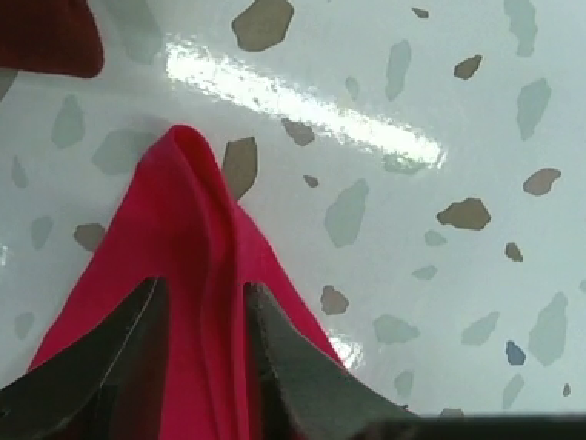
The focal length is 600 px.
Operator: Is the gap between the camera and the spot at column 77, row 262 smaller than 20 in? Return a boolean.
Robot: true
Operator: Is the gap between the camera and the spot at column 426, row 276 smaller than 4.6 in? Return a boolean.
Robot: false
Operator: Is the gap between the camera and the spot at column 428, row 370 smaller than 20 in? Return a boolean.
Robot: true
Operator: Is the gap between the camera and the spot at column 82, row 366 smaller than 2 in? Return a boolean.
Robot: false
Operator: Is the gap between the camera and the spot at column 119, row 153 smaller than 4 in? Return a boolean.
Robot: false
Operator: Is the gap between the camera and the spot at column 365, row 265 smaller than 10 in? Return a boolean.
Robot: true
